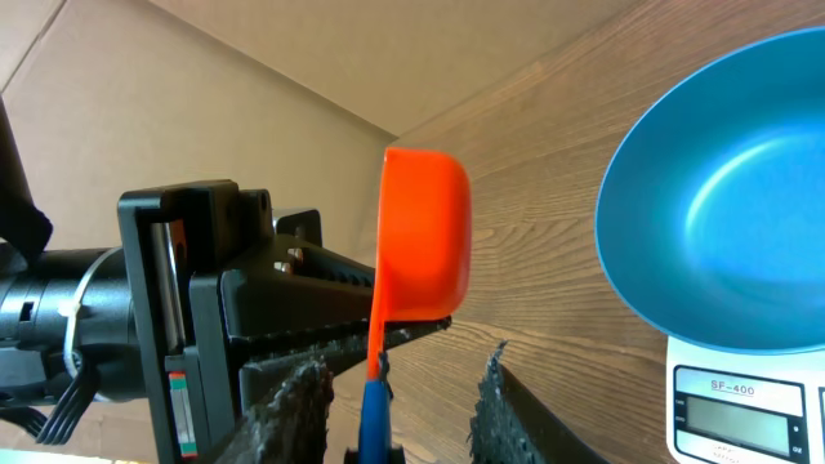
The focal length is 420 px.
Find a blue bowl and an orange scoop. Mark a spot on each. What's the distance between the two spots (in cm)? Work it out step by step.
Blue bowl: at (712, 206), depth ≈ 27.6 cm
Orange scoop: at (422, 266), depth ≈ 10.5 cm
Gap in the image plane ≈ 20.0 cm
Depth gap = 27.6 − 10.5 = 17.1 cm
Straight-line distance = √(gap in the image plane² + depth gap²) = √(20.0² + 17.1²) = 26.3 cm
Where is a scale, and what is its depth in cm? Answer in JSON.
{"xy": [745, 398], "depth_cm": 24.5}
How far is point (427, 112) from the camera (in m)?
0.794
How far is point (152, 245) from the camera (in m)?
0.123
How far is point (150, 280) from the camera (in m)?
0.123
